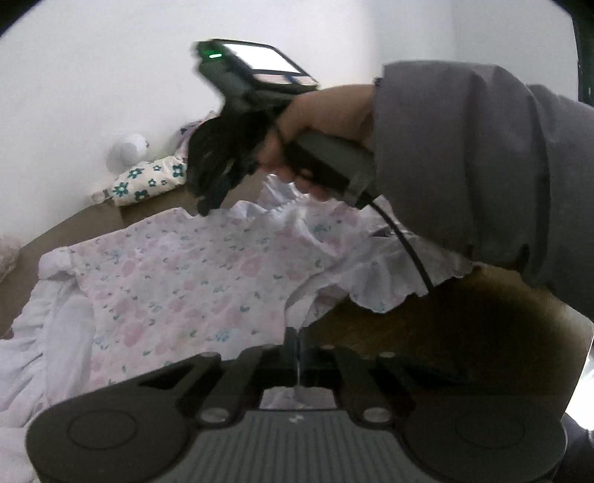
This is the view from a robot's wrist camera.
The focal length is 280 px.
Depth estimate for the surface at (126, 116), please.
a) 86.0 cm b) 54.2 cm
b) 54.2 cm
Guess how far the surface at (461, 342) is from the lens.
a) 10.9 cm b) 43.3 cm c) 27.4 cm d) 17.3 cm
d) 17.3 cm
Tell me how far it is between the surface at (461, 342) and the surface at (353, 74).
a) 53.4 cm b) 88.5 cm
b) 88.5 cm
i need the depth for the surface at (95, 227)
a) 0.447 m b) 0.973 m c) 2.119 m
a) 0.447 m
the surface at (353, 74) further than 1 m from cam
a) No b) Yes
a) No
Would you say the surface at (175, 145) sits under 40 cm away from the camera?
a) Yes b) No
b) No
